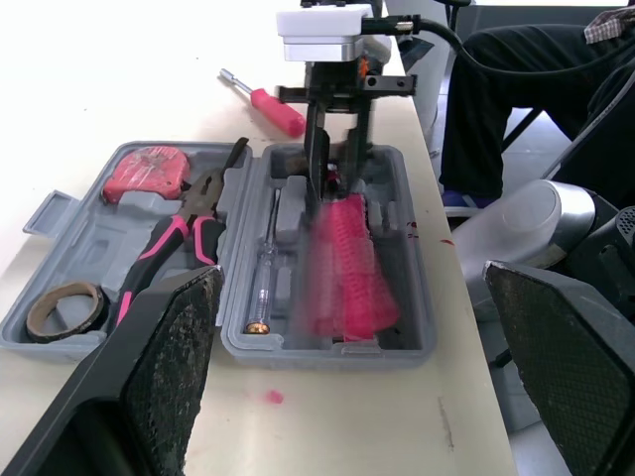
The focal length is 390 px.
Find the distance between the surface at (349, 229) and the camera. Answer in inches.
Estimated at 10.4 in.
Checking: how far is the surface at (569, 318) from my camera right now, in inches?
Around 2.7 in.
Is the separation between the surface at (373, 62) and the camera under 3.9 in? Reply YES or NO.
NO
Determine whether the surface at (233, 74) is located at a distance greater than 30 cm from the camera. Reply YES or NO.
YES
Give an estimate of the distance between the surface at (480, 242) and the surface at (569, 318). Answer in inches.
They're about 15.2 in apart.
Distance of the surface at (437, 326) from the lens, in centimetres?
It's 23.8 cm away.
